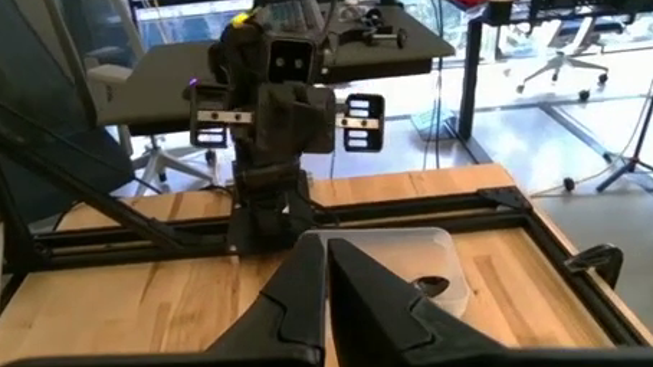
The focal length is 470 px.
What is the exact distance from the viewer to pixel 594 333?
1.741 feet

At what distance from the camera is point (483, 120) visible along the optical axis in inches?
118.27

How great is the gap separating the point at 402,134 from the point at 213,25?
143.0cm

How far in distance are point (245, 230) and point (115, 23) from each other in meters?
1.613

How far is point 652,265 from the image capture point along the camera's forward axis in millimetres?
1829

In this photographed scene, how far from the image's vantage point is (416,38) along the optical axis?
3.512 feet

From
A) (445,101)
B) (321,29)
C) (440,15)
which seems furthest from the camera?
(445,101)

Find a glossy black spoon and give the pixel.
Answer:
[433,288]

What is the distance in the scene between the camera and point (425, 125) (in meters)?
2.936

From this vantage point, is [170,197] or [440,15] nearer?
[170,197]

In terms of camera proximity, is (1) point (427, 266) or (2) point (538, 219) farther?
(2) point (538, 219)

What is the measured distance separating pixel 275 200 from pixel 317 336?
59.0 centimetres

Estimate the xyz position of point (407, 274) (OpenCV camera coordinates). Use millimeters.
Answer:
(102, 114, 598)

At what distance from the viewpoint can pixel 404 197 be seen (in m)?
0.761

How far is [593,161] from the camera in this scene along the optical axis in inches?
97.89

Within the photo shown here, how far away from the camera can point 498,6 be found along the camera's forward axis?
2.082 m

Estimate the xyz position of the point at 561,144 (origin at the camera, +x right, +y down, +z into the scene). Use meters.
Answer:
(1.302, -0.217, 2.671)

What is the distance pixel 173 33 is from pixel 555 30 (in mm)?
2535
